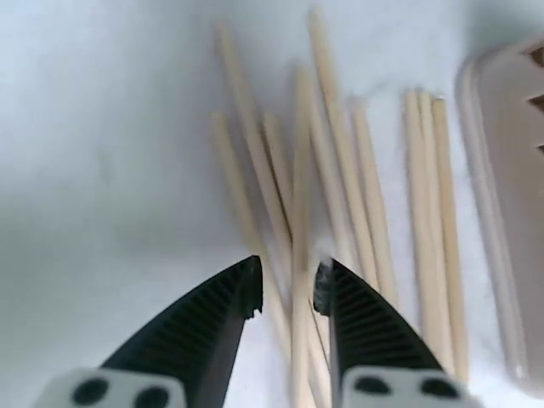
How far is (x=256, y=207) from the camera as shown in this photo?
143 millimetres

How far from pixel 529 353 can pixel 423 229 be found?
69mm

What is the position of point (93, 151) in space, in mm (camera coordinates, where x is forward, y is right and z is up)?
(133, -65, 18)

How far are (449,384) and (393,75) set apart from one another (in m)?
0.116

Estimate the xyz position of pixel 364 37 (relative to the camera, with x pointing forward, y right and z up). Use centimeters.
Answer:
(15.0, 3.3, 6.5)

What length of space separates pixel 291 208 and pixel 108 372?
3.32 inches

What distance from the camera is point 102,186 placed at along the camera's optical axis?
13.3cm

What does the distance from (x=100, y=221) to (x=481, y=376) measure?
0.162 meters

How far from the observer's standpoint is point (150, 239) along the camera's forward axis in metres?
0.136

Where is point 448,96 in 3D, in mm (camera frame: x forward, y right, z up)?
(157, 68, 44)

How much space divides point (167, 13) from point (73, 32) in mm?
33

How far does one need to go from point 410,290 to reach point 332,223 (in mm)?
42

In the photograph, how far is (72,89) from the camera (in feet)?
0.434

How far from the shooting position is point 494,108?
14.9 cm

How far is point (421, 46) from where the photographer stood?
155mm

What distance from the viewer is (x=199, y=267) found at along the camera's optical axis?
5.47 inches

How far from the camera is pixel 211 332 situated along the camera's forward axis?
0.094 metres

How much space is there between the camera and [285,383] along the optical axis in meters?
0.145
